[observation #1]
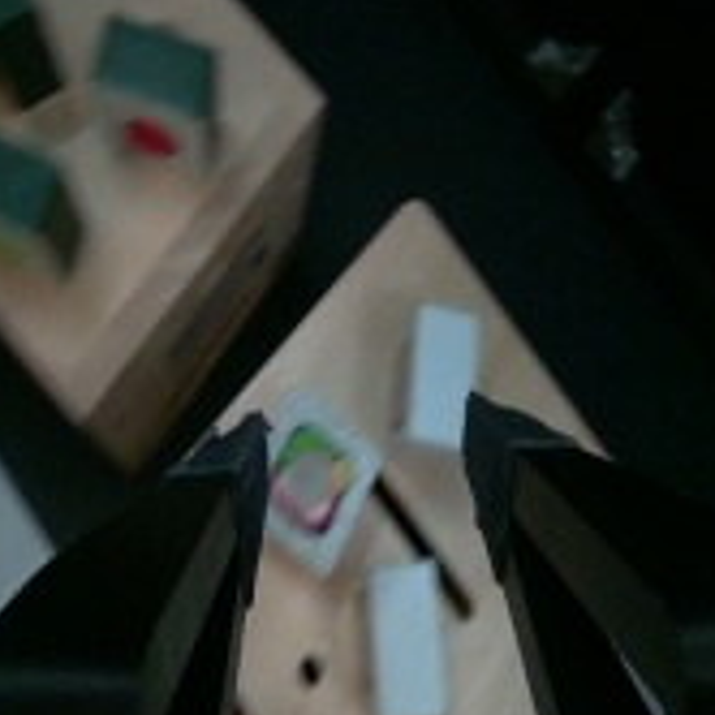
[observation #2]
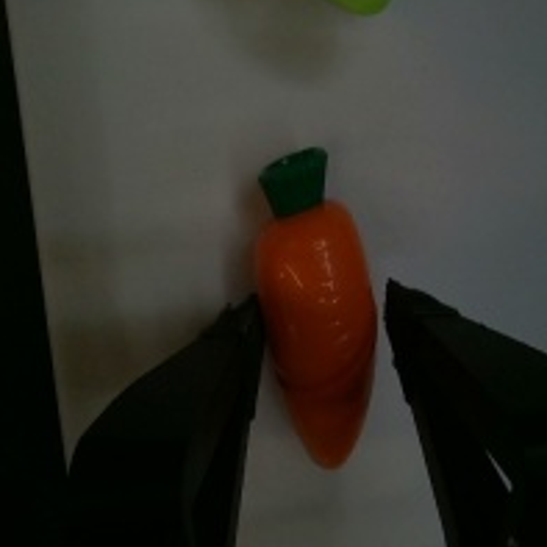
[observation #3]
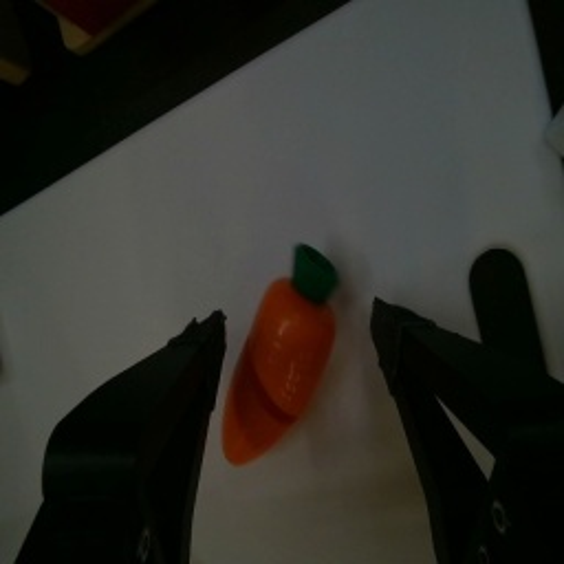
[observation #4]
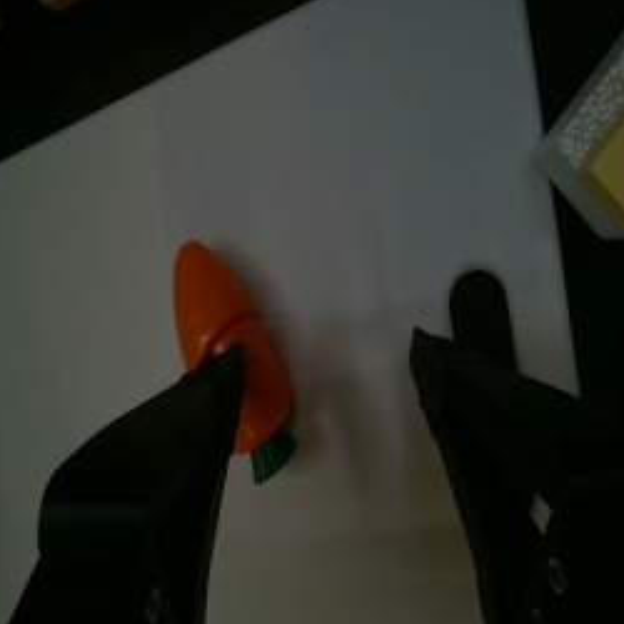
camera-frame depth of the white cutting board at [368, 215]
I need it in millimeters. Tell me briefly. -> The white cutting board at [368, 215] sits about 163 millimetres away.
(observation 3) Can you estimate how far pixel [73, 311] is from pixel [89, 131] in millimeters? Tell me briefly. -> roughly 80 millimetres
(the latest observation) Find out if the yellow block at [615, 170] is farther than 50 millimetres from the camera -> Yes.
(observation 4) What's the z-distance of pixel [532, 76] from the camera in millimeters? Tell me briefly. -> Approximately 142 millimetres.
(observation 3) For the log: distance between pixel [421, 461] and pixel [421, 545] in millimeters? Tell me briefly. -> It comes to 77 millimetres.
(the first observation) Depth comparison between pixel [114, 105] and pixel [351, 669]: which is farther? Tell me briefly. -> Pixel [351, 669], by depth.
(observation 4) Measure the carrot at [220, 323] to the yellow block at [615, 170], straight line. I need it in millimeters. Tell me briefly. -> Close to 137 millimetres.
